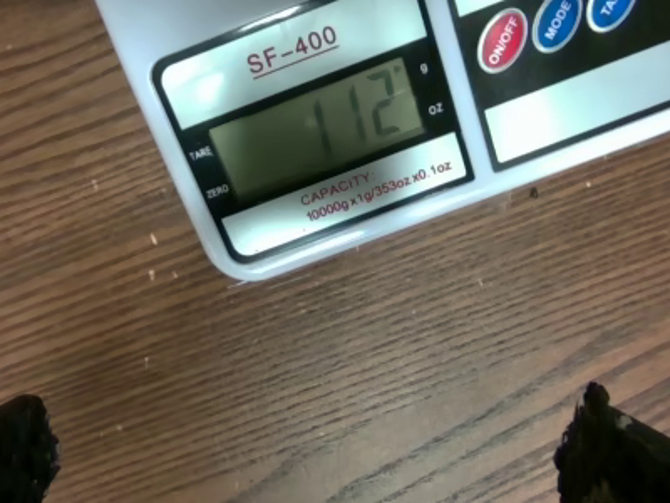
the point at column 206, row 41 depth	12.8 cm
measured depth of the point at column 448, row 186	14.5 cm
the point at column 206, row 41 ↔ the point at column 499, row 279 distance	10.7 cm
